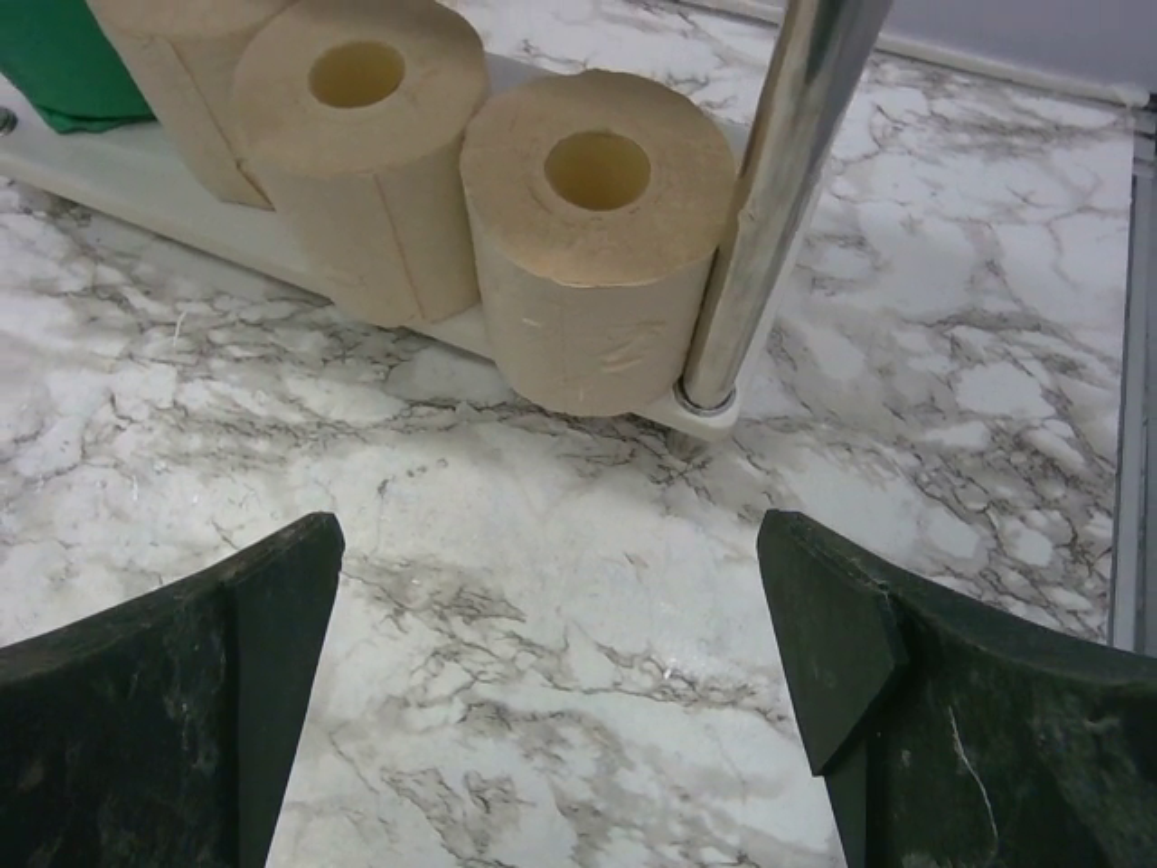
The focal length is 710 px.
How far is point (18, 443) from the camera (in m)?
0.41
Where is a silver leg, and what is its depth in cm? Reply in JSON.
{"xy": [825, 40], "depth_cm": 17.0}
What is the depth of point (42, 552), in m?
0.39
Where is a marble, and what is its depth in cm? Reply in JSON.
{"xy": [552, 688], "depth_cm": 36.1}
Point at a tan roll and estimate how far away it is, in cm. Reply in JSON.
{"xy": [597, 172], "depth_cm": 29.5}
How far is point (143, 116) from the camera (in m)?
0.42
